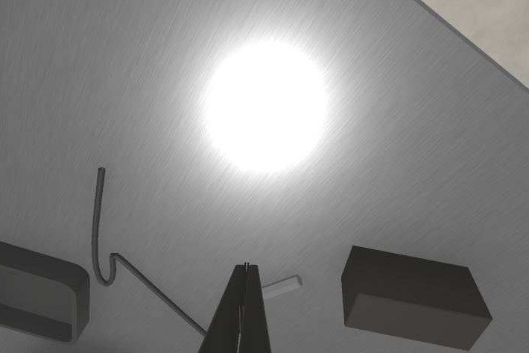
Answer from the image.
Q1. How far is the block from me, looking through this camera?
A1. 21.5 cm.

Q2. What left-right shift would put the TCP in line with the spot at pixel (7, 149)?
A2. 17.1 cm to the left.

Q3. Which sits nearest the claw tips: the tray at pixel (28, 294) or the hex key?
A3. The hex key.

Q4. I'm aiming for the block: left or right from here?
A4. Right.

Q5. What move do the gripper fingers need, in their own frame, to reach the spot at pixel (337, 126)?
A5. 4.8 cm to the right / 5.0 cm up / 7.4 cm forward.

